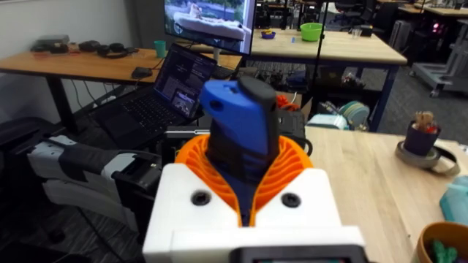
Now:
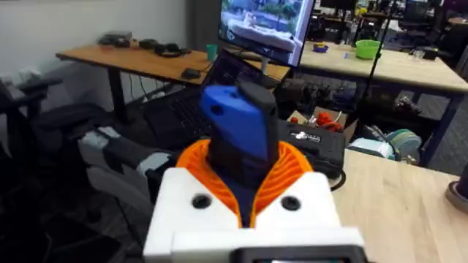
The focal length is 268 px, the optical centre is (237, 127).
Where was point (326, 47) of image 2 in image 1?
[273, 33]
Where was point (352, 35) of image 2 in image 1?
[296, 20]
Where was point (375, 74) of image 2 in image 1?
[321, 54]
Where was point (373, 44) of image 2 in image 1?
[316, 26]
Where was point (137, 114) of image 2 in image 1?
[87, 122]
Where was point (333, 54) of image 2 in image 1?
[281, 39]
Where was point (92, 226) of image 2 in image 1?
[56, 247]
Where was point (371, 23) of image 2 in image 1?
[312, 7]
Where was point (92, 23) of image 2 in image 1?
[19, 29]
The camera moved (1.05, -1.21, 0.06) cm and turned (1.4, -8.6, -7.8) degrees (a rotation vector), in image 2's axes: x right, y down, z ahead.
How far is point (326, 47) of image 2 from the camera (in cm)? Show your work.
In image 1: (273, 33)
Lens distortion: small
Without the rotation = (273, 33) rotated by (-1.4, 8.6, 7.8) degrees = (327, 46)
Disparity in x = 327 - 326 = 1 px, too small to triangulate
Estimated depth ~ 226.0 cm
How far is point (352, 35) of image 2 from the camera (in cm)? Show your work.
In image 1: (296, 20)
Lens distortion: small
Without the rotation = (296, 20) rotated by (-1.4, 8.6, 7.8) degrees = (354, 35)
Disparity in x = 354 - 352 = 2 px, too small to triangulate
Estimated depth ~ 426.6 cm
